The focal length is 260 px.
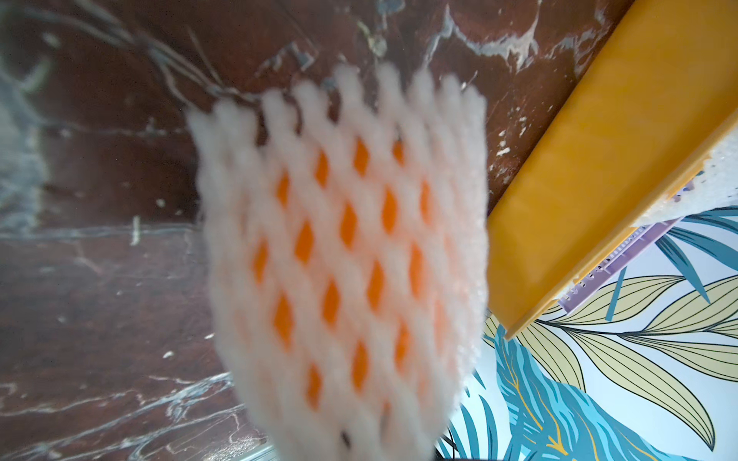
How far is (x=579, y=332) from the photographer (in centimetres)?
53.2

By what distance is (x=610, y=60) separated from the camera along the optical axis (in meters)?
0.131

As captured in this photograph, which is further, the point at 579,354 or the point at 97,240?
the point at 579,354

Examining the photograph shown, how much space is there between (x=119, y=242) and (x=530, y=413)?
741 millimetres

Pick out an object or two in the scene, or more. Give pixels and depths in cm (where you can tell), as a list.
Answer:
- foam net [343, 259]
- orange [303, 240]
- yellow tray [599, 159]: 13.4 cm

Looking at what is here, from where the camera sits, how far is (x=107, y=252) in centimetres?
6.9

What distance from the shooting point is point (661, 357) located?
458 mm

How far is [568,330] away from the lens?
0.543 metres

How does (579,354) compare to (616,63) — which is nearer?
(616,63)

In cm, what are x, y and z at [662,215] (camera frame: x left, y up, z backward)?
(-18.1, 0.9, -15.8)

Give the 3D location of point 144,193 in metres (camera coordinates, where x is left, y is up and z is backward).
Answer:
(0.056, 0.009, -0.065)

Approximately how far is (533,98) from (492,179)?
0.151ft

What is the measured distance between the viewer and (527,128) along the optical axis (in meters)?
0.150

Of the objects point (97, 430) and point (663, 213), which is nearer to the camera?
point (97, 430)

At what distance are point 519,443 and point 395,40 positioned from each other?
0.757 metres

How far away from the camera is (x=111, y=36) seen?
4.7 cm

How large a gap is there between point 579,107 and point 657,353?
22.83 inches

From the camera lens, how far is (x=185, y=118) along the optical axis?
0.060 metres
